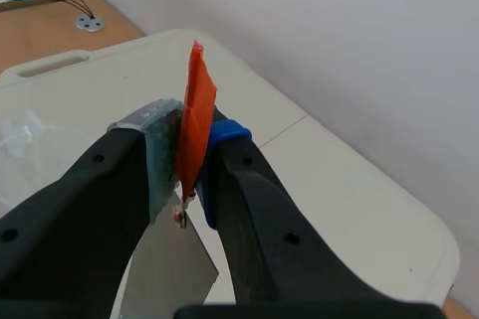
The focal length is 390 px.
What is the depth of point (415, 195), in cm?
69.6
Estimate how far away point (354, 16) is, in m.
0.657
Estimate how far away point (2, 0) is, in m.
0.969
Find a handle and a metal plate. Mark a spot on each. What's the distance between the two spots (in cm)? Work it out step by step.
Handle: at (60, 61), depth ≈ 56.4 cm
Metal plate: at (84, 23), depth ≈ 101.3 cm
Difference in the image plane ≈ 19.5 cm
Depth difference = 101.3 - 56.4 = 44.9 cm
Straight-line distance = sqrt(difference in the image plane^2 + depth difference^2) = sqrt(19.5^2 + 44.9^2) = 49.0 cm
